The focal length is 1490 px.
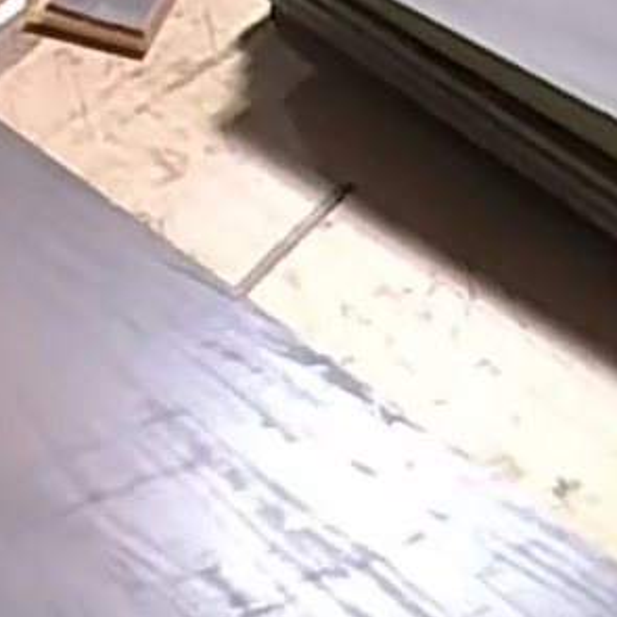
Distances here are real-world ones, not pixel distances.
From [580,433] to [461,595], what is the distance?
98 mm

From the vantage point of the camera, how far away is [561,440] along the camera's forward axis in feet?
2.042

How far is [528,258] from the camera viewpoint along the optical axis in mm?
653

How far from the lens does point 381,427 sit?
61.4 centimetres

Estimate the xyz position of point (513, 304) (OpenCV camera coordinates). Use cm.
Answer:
(8.8, -0.2, 65.3)

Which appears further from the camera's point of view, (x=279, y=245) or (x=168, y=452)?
(x=279, y=245)

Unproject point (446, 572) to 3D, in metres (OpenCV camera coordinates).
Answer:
(0.051, 0.097, 0.569)

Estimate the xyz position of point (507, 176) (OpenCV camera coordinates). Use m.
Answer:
(0.087, -0.058, 0.656)

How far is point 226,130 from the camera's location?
71.0cm

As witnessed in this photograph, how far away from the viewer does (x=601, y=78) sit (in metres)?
0.594

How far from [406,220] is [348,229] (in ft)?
0.087

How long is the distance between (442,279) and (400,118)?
0.078 meters

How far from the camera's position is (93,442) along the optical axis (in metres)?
0.581

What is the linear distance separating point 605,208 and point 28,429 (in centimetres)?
25.3

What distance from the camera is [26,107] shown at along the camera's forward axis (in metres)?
0.695

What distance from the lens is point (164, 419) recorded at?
1.946 feet

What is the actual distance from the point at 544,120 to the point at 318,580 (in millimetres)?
204

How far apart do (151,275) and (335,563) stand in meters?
0.155

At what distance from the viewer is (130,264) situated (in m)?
0.645
